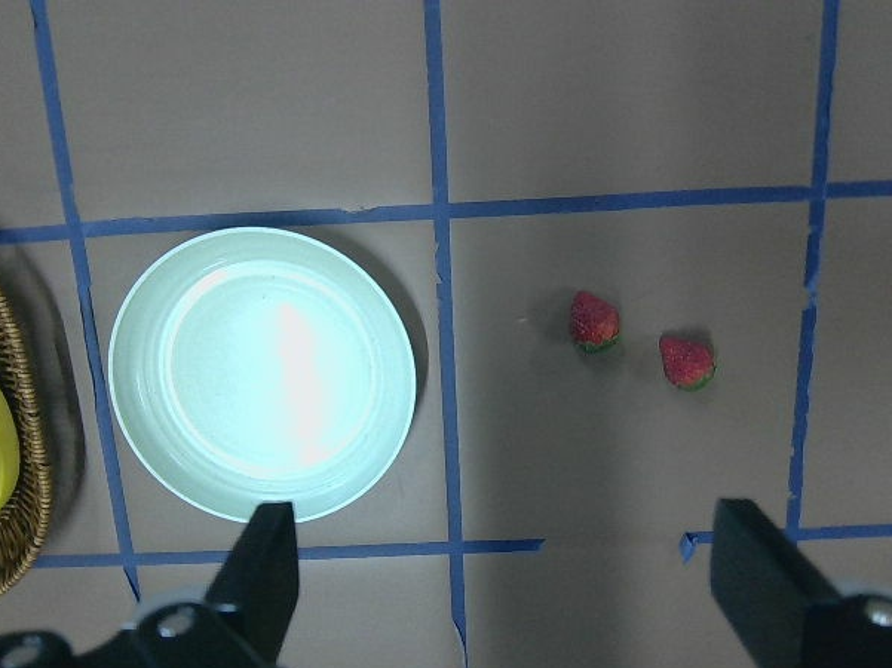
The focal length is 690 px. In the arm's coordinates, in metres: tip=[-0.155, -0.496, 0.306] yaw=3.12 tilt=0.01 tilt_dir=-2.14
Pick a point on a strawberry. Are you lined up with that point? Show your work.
Strawberry: pixel (594, 318)
Where the gripper would land: (478, 321)
Error right in the image ~ 0.072 m
Error up in the image ~ 0.005 m
Image right, in the arm's axes = (cos(yaw), sin(yaw)) = (cos(3.12), sin(3.12)) = (-1.000, 0.022)
Image up, in the arm's axes = (-sin(yaw), cos(yaw)) = (-0.022, -1.000)
Move = error right * image right + error up * image up = 0.072 * (-1.000, 0.022) + 0.005 * (-0.022, -1.000) = (-0.072, -0.003) m
Target = tip + move = (-0.155, -0.496) + (-0.072, -0.003) = (-0.227, -0.499) m
Length of the move = sqrt((-0.072)**2 + (-0.003)**2) = 0.072 m
Lined up (within 0.02 m)? 0.072 >= 0.02, so no
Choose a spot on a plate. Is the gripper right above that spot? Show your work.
Plate: pixel (260, 364)
Where the gripper would land: (478, 321)
Error right in the image ~ -0.144 m
Error up in the image ~ -0.026 m
Image right, in the arm's axes = (cos(yaw), sin(yaw)) = (cos(3.12), sin(3.12)) = (-1.000, 0.022)
Image up, in the arm's axes = (-sin(yaw), cos(yaw)) = (-0.022, -1.000)
Move = error right * image right + error up * image up = -0.144 * (-1.000, 0.022) + (-0.026) * (-0.022, -1.000) = (0.145, 0.023) m
Target = tip + move = (-0.155, -0.496) + (0.145, 0.023) = (-0.010, -0.473) m
Length of the move = sqrt(0.145**2 + 0.023**2) = 0.147 m
Lined up (within 0.02 m)? 0.147 >= 0.02, so no
